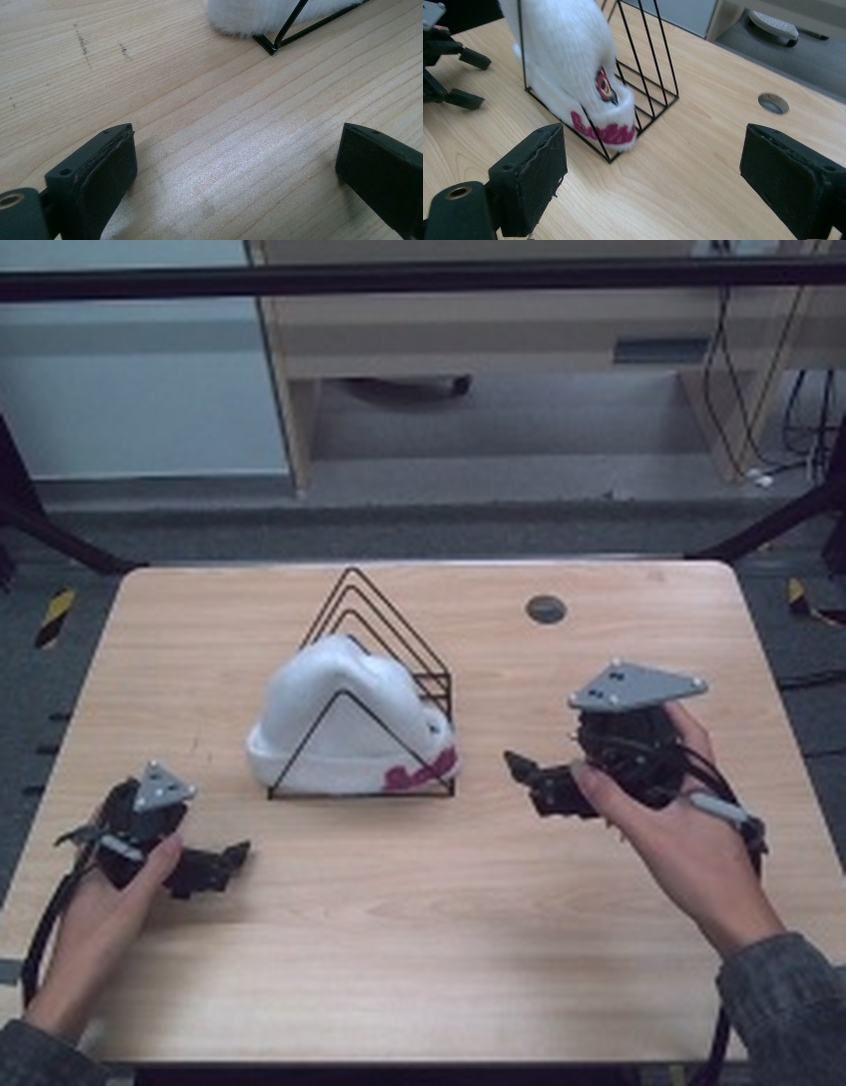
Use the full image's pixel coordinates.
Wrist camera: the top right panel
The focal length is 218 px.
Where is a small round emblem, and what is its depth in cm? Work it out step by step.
Position in the image: (604, 86)
Endpoints: (597, 72), (612, 103)
Size in pixels = sqrt((612 - 597)^2 + (103 - 72)^2) = 34 px
True size: about 3.6 cm
Distance from the camera = focal length * true size / size in pixels = 218 * 3.6 / 34 = 23.1 cm
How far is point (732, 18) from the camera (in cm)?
158.7
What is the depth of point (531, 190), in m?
0.07
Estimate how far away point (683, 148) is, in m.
0.29
